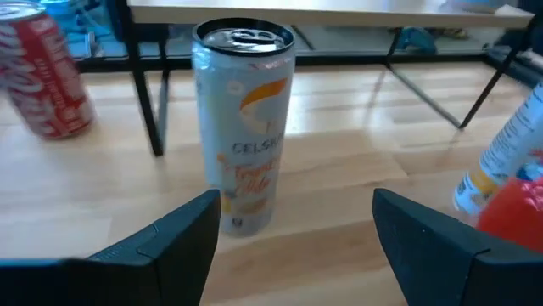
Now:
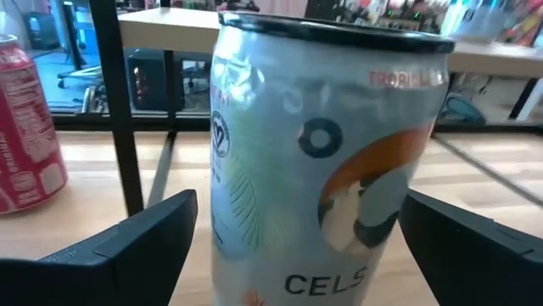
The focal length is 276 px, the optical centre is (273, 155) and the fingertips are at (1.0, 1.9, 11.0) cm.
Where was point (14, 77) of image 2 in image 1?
[52, 39]
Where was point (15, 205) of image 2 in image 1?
[66, 131]
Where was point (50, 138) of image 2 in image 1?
[80, 82]
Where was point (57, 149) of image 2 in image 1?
[85, 90]
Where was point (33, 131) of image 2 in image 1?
[69, 78]
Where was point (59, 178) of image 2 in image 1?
[90, 111]
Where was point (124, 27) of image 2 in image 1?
[133, 10]
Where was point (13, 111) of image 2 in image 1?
[55, 65]
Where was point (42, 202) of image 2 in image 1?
[82, 129]
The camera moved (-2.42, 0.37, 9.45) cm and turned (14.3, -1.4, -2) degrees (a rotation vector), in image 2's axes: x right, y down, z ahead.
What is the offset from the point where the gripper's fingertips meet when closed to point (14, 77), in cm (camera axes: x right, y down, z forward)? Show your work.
Match in image 1: (52, 39)
Lens distortion: small
Without the rotation = (52, 39) rotated by (-14.3, 1.4, 2) degrees = (80, 108)
Parallax in x = 80 - 14 = 66 px
Pixels from centre = 80 - 273 = -193 px
Depth = (focal length · move right - pixels from centre · move ahead) / parallax = (276 · (-2.42) - (-193) · 9.45) / 66 = (-667.92 - (-1823.85)) / 66 = 1155.93 / 66 = 17.5 cm
Right of the camera ≈ -16.6 cm
Down from the camera ≈ -5.0 cm
Offset = (right, down, depth) - fingertips = (-16.6, -5.0, 17.5) - (1.0, 1.9, 11.0) = (-17.6, -6.9, 6.5) cm
Between the fingers? no
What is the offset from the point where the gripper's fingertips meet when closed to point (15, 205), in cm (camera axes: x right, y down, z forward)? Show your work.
Match in image 1: (66, 131)
Lens distortion: small
Without the rotation = (66, 131) rotated by (-14.3, 1.4, 2) degrees = (75, 193)
Parallax in x = 75 - 15 = 60 px
Pixels from centre = 75 - 273 = -198 px
Depth = (focal length · move right - pixels from centre · move ahead) / parallax = (276 · (-2.42) - (-198) · 9.45) / 60 = (-667.92 - (-1871.1)) / 60 = 1203.18 / 60 = 20.1 cm
Right of the camera ≈ -19.1 cm
Down from the camera ≈ 3.7 cm
Offset = (right, down, depth) - fingertips = (-19.1, 3.7, 20.1) - (1.0, 1.9, 11.0) = (-20.1, 1.8, 9.1) cm
Between the fingers? no
